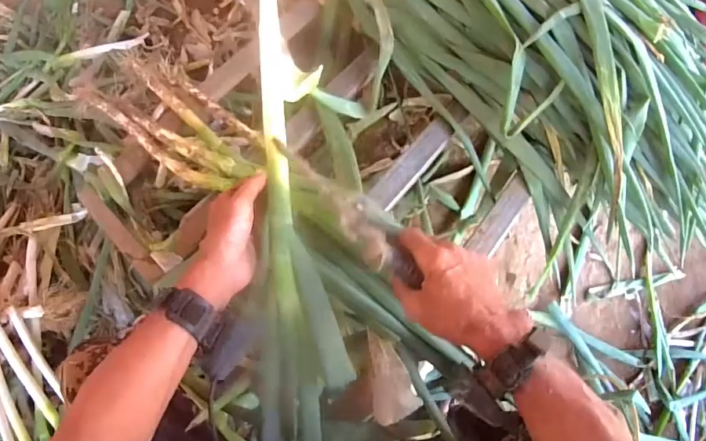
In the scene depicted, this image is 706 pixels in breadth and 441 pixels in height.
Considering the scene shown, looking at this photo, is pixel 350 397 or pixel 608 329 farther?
pixel 608 329

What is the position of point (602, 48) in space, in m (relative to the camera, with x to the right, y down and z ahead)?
(0.356, -0.227, 0.580)

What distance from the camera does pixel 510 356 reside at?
1.275 ft

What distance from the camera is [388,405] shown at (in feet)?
1.89

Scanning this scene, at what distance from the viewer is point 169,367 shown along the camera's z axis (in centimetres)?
41.1

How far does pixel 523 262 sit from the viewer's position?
3.313 feet

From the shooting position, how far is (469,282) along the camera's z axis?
1.442ft

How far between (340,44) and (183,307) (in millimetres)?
897

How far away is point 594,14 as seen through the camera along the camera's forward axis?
0.59 m

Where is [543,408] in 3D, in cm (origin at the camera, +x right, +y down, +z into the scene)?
(16.6, 16.5, 37.2)

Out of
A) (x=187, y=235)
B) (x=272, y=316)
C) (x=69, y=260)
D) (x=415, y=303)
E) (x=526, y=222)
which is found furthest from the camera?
(x=526, y=222)

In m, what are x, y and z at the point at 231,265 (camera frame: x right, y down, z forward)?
(-0.119, 0.046, 0.467)

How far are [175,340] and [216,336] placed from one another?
43 millimetres

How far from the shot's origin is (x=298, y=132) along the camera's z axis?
72.0 centimetres

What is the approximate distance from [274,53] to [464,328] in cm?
38.0

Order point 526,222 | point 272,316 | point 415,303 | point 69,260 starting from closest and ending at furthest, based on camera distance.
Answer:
point 415,303
point 272,316
point 69,260
point 526,222

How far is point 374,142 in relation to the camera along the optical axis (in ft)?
3.59

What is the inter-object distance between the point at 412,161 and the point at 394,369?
0.32 m

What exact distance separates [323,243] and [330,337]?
0.13 m

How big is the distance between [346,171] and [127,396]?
1.460ft

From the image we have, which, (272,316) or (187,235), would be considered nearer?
(272,316)

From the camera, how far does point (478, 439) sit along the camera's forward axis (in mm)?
654
